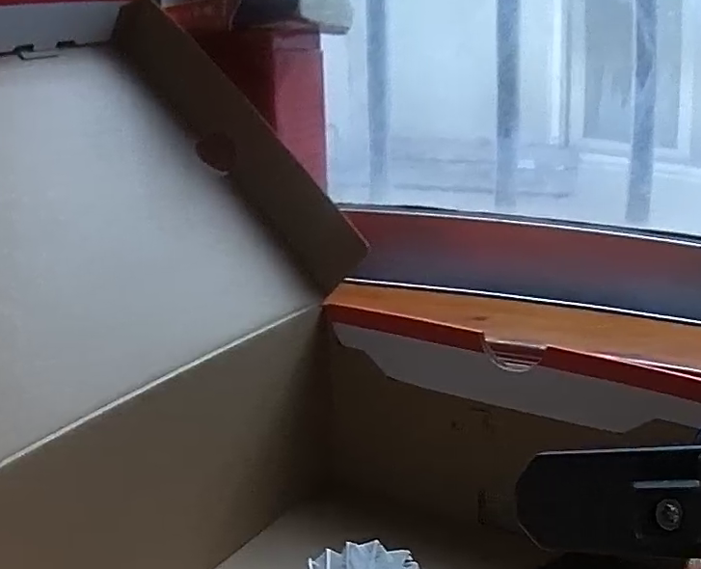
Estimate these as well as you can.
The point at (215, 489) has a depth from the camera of 0.356 m.
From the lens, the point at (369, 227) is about 0.574 m away.
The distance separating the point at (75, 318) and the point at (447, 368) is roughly 0.192 m.
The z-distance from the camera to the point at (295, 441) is 0.411 m.
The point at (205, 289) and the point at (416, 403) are 0.132 m apart.
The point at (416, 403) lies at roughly 0.399 m from the camera.
